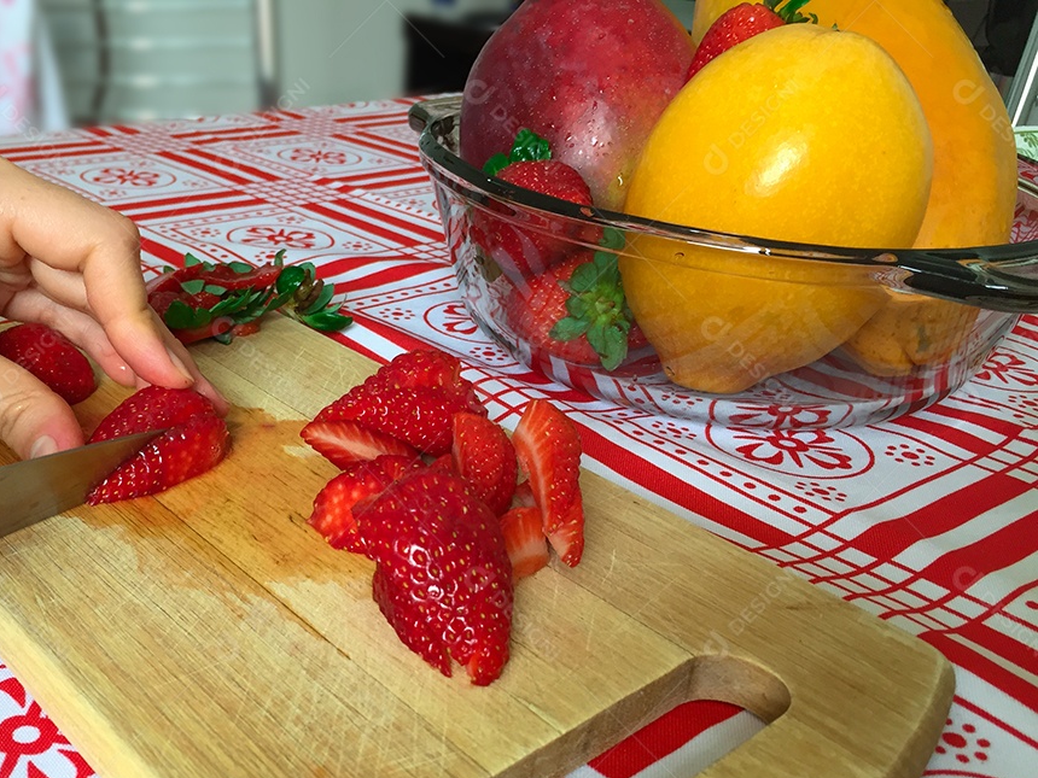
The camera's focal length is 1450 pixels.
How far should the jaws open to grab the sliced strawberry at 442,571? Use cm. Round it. 3 cm
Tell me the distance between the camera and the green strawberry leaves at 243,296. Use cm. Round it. 47 cm
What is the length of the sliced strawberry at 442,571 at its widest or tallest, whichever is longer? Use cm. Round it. 5 cm
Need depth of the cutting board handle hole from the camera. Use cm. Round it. 32 cm
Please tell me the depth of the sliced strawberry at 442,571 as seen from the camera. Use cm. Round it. 32 cm
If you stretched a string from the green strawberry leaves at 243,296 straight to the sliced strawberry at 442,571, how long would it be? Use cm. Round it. 18 cm
